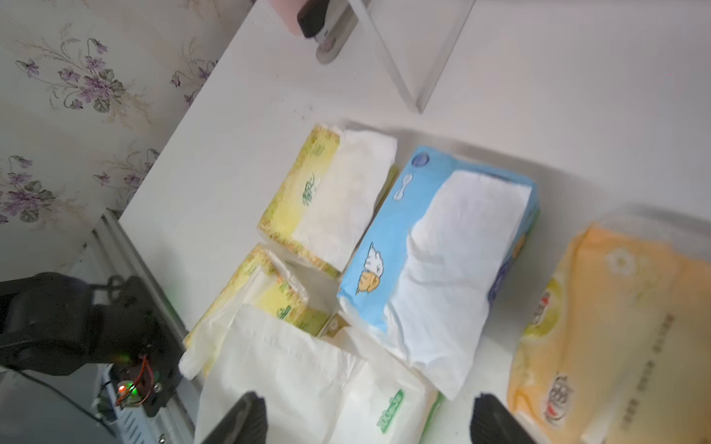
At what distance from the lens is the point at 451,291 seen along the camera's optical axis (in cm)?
20.5

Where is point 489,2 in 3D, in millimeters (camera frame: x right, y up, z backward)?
(143, 219, -351)

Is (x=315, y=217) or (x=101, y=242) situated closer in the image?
(x=315, y=217)

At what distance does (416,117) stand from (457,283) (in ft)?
0.653

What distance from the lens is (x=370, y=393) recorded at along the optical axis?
222mm

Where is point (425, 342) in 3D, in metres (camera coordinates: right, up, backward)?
(0.044, -0.071, -0.207)

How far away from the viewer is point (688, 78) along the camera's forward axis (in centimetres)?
23.7

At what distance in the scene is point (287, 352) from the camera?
23.5 cm

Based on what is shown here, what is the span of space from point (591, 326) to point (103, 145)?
0.744m

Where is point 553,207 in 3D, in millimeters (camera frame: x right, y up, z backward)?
(153, 10, -253)

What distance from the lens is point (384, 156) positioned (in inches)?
11.56

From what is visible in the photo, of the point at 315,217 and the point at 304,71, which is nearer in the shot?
the point at 315,217

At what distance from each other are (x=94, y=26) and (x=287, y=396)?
62.4cm

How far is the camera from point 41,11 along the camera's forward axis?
491 millimetres

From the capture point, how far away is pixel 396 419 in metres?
0.211

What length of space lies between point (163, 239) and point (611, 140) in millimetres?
557

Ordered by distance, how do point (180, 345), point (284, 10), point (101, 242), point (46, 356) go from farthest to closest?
point (101, 242)
point (284, 10)
point (180, 345)
point (46, 356)

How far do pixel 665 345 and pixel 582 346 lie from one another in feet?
0.127

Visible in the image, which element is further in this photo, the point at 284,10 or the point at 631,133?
the point at 284,10

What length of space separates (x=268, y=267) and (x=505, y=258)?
0.214 meters

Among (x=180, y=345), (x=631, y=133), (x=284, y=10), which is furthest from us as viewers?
(x=284, y=10)

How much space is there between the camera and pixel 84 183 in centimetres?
60.7

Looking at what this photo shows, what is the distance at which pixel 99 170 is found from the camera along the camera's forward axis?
2.015 feet
